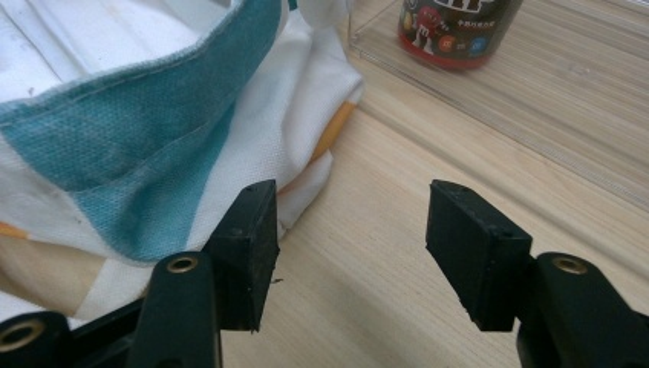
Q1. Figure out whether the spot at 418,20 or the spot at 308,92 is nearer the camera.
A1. Looks like the spot at 308,92.

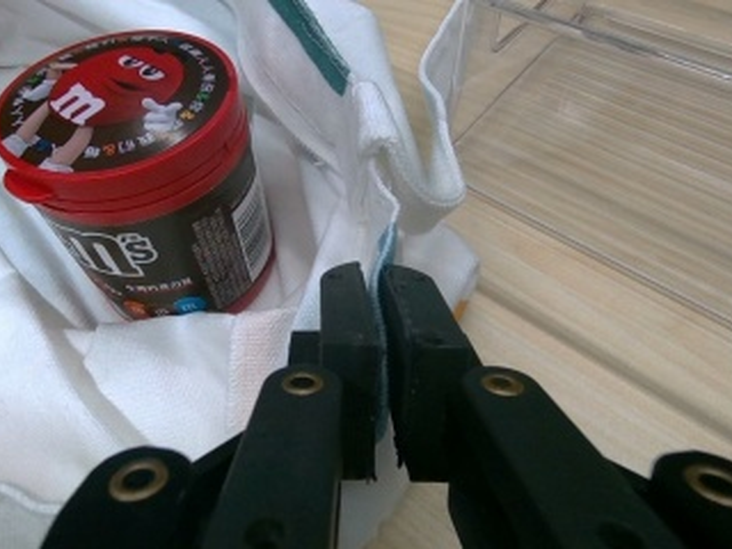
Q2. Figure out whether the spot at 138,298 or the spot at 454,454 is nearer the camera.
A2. Looks like the spot at 454,454.

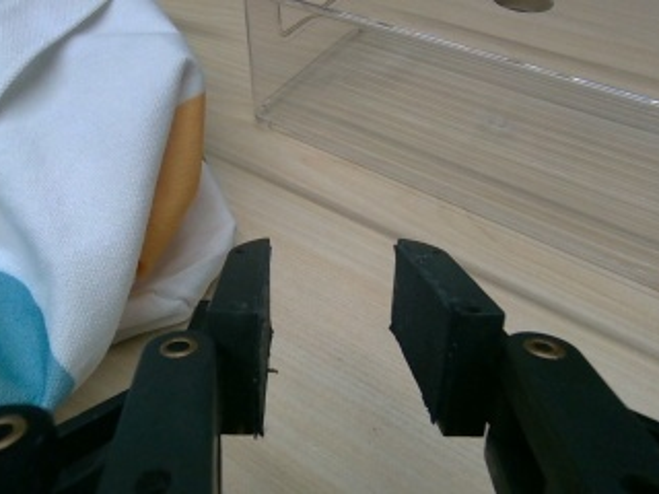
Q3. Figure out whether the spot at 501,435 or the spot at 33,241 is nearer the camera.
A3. Looks like the spot at 501,435.

